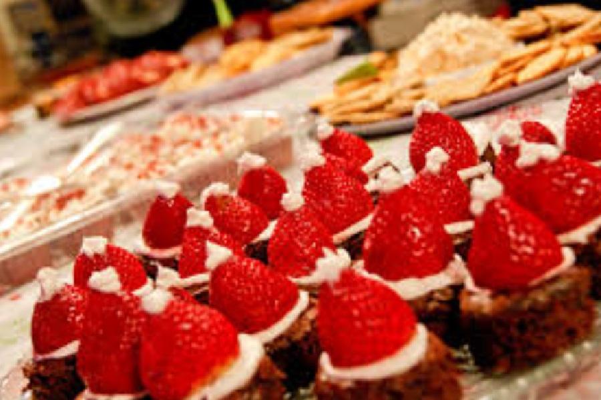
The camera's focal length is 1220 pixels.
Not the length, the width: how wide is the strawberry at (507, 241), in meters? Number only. 0.030
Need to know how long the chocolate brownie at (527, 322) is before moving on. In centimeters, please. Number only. 4.5
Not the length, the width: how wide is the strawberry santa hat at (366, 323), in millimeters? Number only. 35
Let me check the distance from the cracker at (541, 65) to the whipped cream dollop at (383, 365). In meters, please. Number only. 0.389
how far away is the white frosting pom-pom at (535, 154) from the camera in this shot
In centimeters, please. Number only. 44.7
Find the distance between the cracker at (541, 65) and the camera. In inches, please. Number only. 29.6
